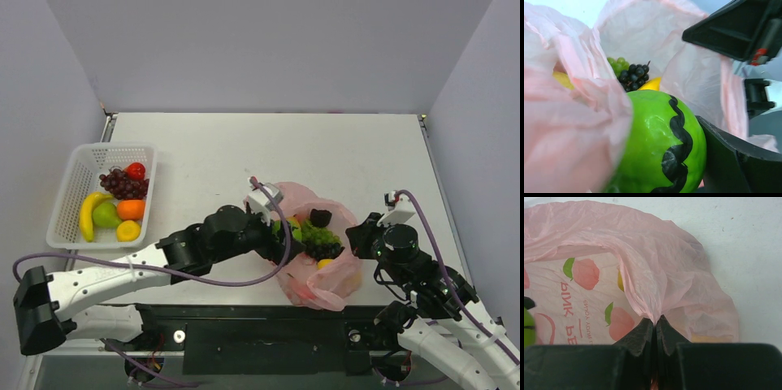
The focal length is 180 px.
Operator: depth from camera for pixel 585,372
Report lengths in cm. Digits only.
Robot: 3.0
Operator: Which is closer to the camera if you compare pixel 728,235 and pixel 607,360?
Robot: pixel 607,360
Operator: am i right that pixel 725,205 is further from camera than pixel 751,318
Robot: Yep
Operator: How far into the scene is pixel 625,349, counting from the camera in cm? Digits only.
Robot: 3.5
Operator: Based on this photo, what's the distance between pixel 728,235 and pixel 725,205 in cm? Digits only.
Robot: 6.9
